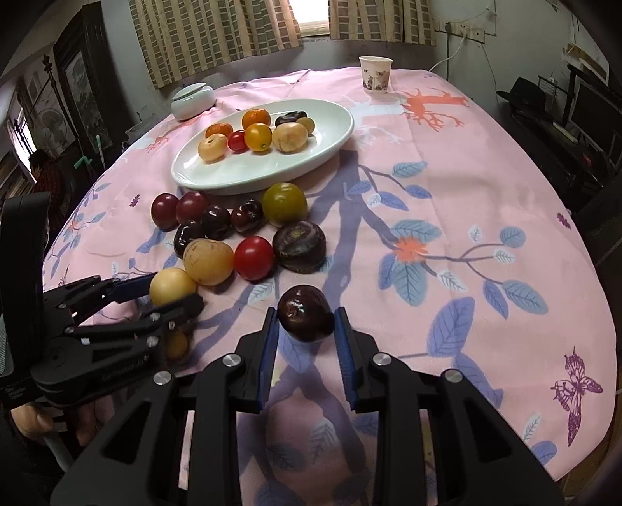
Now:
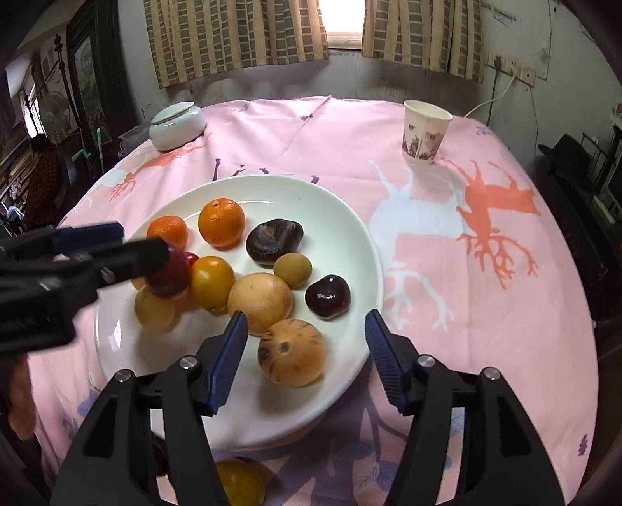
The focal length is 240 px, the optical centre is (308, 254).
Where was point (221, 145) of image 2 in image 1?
[235, 104]
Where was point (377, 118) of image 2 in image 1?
[346, 77]
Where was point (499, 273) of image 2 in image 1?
[433, 126]
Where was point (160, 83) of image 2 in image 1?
[155, 85]
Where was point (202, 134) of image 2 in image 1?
[215, 105]
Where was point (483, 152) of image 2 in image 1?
[426, 84]
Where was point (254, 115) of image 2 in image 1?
[254, 88]
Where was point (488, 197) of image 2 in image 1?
[424, 100]
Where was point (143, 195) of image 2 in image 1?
[181, 139]
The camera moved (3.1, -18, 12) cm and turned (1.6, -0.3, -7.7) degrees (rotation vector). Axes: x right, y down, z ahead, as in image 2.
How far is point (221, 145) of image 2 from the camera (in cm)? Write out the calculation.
Same point in image 1: (235, 104)
Lens distortion: too large to triangulate
Depth by eye ≈ 38.5 cm
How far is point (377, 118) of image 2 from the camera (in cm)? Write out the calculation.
Same point in image 1: (346, 77)
Lens distortion: too large to triangulate
Depth by eye ≈ 41.3 cm
